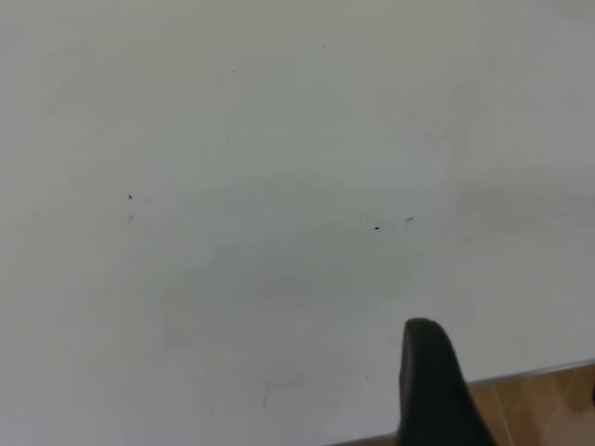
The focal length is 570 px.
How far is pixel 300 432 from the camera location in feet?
1.31

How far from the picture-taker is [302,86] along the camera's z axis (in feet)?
1.77

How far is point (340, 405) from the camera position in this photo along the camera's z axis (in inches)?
15.98

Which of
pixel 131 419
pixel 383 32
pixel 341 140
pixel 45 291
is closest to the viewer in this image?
pixel 131 419

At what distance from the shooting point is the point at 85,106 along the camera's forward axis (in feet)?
1.76

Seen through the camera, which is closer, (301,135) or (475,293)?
(475,293)

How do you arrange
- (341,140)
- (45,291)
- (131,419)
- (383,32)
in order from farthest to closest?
(383,32) → (341,140) → (45,291) → (131,419)

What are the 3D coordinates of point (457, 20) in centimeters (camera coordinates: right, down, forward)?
(15.3, -20.8, 57.0)

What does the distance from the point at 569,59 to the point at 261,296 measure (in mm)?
369

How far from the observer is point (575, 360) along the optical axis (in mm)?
416

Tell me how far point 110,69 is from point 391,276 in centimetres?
33.7

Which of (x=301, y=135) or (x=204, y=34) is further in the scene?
(x=204, y=34)

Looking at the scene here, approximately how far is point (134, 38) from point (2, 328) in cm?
30.4

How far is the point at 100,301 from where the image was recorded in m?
0.45

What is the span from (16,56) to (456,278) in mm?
469

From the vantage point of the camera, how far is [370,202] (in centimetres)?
48.0

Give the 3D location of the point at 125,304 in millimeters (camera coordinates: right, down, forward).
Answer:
(-138, 58, 446)

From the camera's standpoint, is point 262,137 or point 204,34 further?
point 204,34

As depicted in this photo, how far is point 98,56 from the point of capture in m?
0.56

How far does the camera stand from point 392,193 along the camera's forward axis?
48.3cm

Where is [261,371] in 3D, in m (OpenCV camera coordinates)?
(-0.031, 0.104, 0.419)

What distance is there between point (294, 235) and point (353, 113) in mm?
135

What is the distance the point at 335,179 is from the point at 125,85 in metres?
0.23
